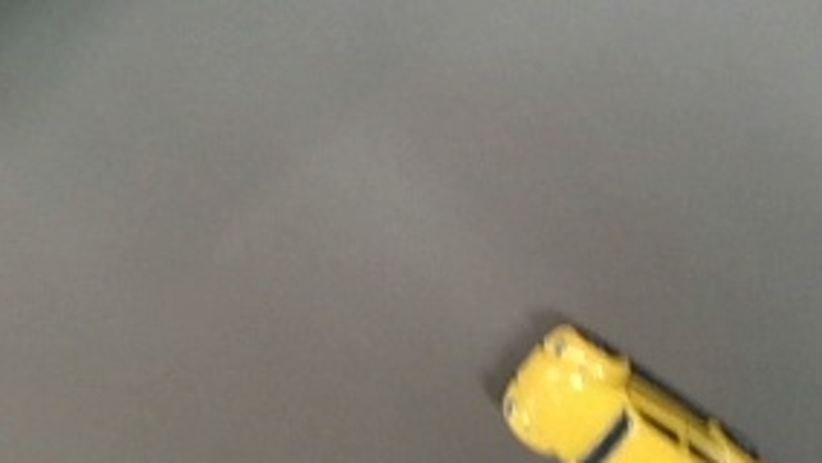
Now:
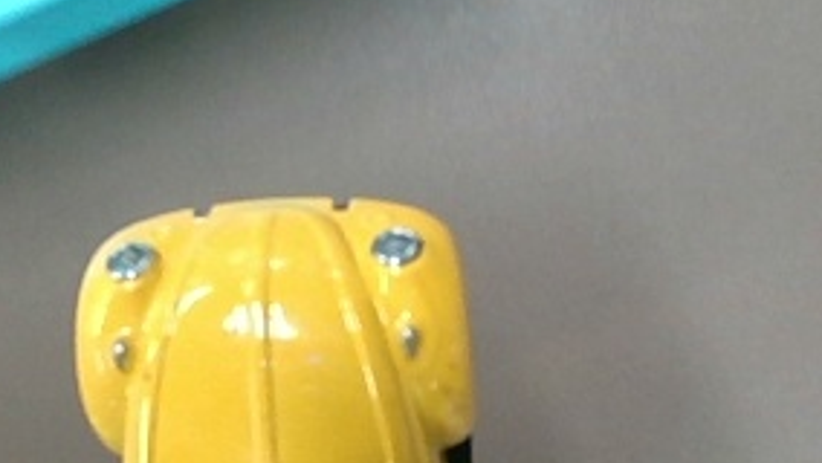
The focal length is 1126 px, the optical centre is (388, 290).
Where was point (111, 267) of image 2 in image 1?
moved
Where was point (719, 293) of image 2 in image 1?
out of view
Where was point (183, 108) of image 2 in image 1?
out of view
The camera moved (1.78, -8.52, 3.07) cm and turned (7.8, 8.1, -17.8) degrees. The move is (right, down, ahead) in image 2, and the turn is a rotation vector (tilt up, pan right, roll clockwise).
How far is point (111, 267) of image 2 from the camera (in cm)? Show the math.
In image 1: it moved, so can't triangulate
Depth by eye ≈ 13.9 cm
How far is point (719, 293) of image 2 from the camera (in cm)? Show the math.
In image 1: out of view, so can't triangulate
Depth by eye ≈ 36.7 cm
